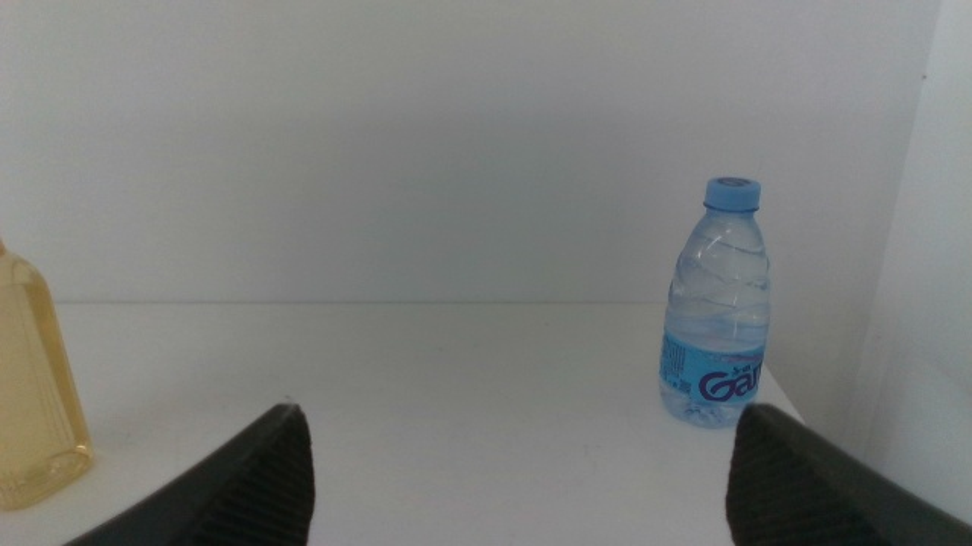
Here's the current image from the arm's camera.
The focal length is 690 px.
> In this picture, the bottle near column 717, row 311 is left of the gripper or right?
right
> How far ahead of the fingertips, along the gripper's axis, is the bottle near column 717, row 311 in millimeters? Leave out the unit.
303
